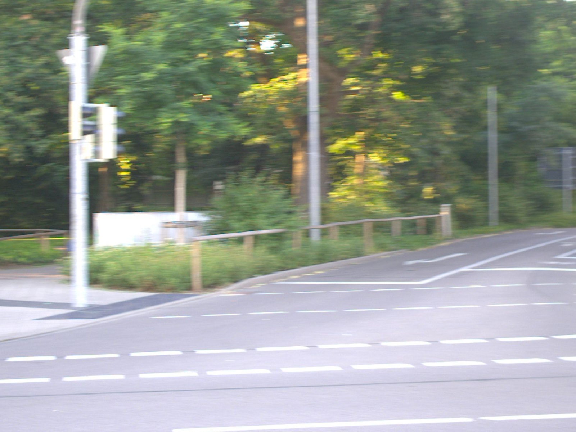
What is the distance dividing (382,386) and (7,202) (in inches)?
1925

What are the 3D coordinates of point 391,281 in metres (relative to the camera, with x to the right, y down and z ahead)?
(2.01, 1.26, 23.94)

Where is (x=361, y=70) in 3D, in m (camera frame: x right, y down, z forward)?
(2.10, -4.12, 35.10)

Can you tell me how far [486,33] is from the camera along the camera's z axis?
3730cm

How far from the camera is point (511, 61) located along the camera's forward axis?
3865cm

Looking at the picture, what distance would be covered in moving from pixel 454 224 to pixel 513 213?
13.0 metres

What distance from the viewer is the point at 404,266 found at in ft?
94.5

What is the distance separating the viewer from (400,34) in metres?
36.0

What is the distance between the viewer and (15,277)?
27243mm

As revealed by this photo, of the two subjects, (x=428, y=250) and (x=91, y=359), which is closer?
(x=91, y=359)

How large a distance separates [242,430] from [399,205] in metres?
32.7

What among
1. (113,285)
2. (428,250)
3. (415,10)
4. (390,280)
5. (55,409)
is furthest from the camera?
(415,10)

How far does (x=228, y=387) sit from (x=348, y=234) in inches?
761

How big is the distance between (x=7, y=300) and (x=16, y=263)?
10517mm

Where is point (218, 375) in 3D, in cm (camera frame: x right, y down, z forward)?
(-68, 155, 1208)

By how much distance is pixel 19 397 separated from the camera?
10950mm

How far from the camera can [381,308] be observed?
61.0ft

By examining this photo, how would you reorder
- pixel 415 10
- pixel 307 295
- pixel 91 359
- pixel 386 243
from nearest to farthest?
pixel 91 359, pixel 307 295, pixel 386 243, pixel 415 10

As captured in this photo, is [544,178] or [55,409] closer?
[55,409]

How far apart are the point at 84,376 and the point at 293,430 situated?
3.96 meters

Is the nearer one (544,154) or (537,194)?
(537,194)

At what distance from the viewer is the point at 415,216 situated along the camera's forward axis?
126 ft

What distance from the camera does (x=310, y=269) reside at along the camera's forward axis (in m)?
26.3
